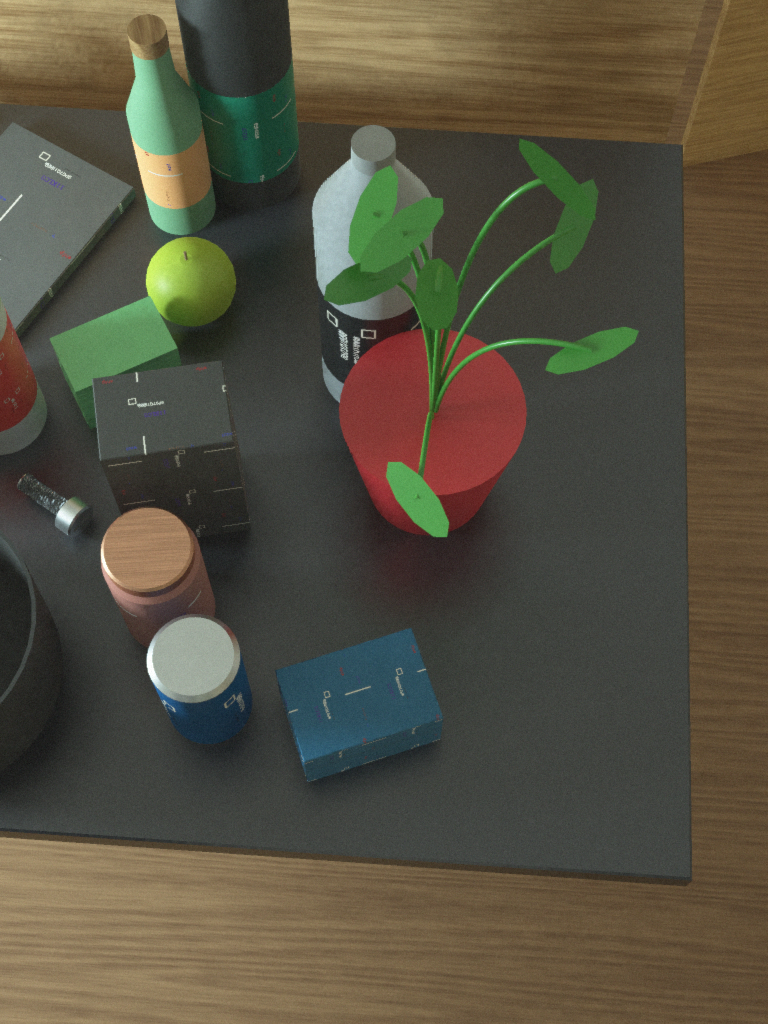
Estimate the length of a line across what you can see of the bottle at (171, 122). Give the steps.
Actual size ≈ 5.8 cm
Edges: (131, 132), (200, 116)
Size in the image = √((200 − 131)² + (132 − 116)²) = 71 px
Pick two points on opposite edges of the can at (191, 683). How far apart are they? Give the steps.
Actual size ≈ 6.4 cm
Edges: (160, 698), (242, 660)
Size in the image = √((242 − 160)² + (698 − 660)²) = 90 px
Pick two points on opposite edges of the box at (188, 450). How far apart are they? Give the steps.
Actual size ≈ 9.9 cm
Edges: (101, 463), (238, 444)
Size in the image = √((238 − 101)² + (463 − 444)²) = 138 px
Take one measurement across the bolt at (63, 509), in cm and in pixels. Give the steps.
Actual size ≈ 6.8 cm
Edges: (19, 480), (87, 525)
Size in the image = √((87 − 19)² + (525 − 480)²) = 82 px
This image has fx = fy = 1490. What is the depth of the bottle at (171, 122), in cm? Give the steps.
Depth = focal length × actual size / size in the image = 1490 × 5.8 / 71 = 121.7 cm
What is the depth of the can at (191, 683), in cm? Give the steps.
Depth = focal length × actual size / size in the image = 1490 × 6.4 / 90 = 106.0 cm
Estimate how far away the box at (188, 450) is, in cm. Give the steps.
Depth = focal length × actual size / size in the image = 1490 × 9.9 / 138 = 106.9 cm
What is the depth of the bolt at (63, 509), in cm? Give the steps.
Depth = focal length × actual size / size in the image = 1490 × 6.8 / 82 = 123.6 cm
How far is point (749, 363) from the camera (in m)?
2.068
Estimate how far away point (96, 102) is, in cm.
156.4
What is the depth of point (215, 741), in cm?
113.9
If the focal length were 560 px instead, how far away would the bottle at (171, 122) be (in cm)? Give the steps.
Depth = focal length × actual size / size in the image = 560 × 5.8 / 71 = 45.7 cm
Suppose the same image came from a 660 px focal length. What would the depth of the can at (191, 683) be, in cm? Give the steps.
Depth = focal length × actual size / size in the image = 660 × 6.4 / 90 = 46.9 cm
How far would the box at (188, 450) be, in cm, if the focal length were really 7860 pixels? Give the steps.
Depth = focal length × actual size / size in the image = 7860 × 9.9 / 138 = 563.9 cm
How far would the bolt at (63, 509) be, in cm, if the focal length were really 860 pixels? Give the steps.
Depth = focal length × actual size / size in the image = 860 × 6.8 / 82 = 71.3 cm
